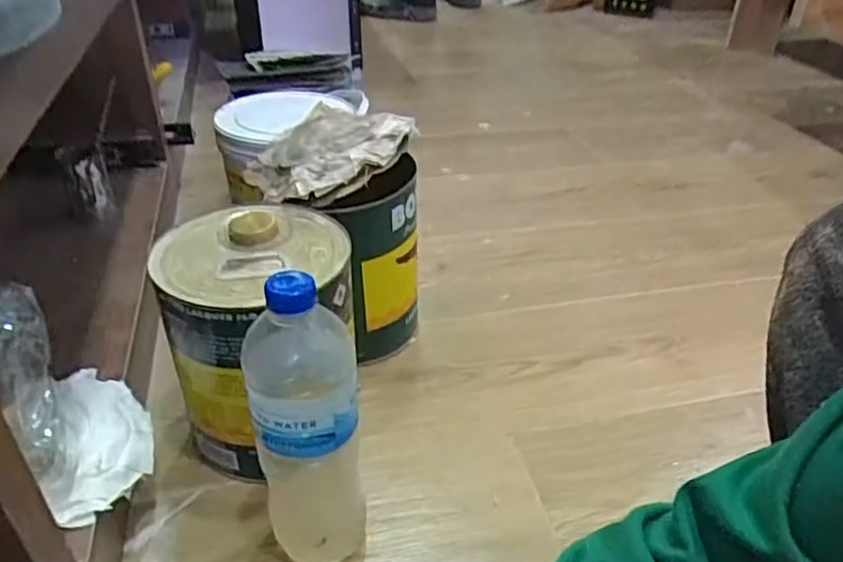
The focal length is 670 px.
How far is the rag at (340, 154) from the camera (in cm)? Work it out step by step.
Edge pixels: (242, 176), (414, 121)
Physical size ≈ 18.5 cm
Size in the image = √((414 − 242)² + (176 − 121)²) = 181 px
Depth = focal length × physical size / size in the image = 670 × 18.5 / 181 = 68.5 cm
